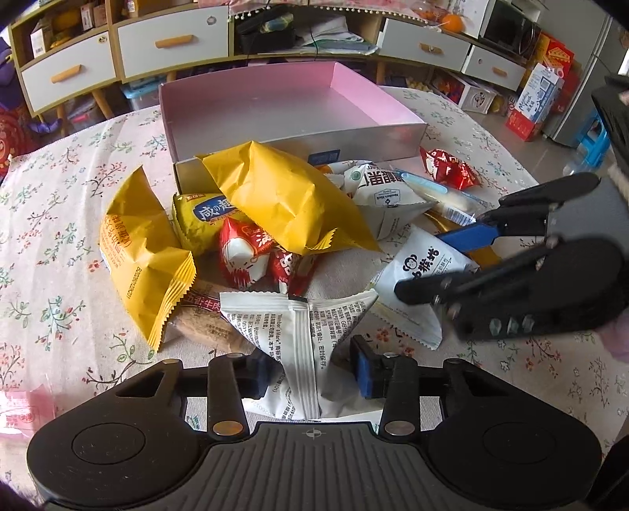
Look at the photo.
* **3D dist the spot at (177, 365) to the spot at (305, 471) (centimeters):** 6.0
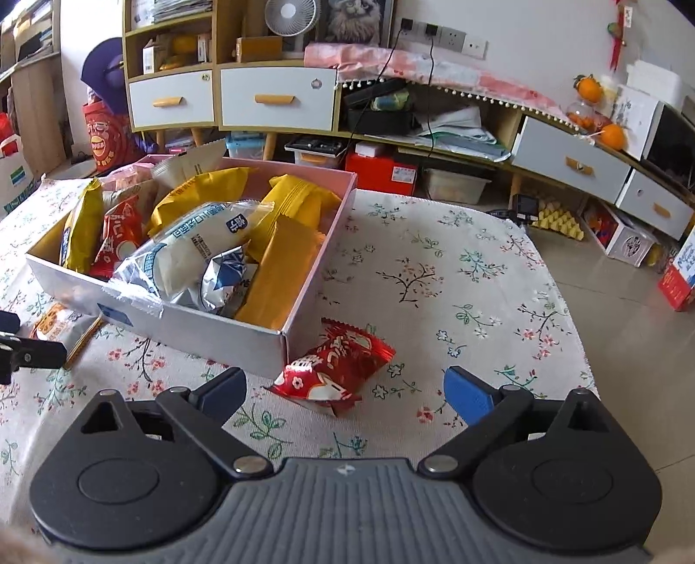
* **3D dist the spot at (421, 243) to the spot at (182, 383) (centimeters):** 22.6
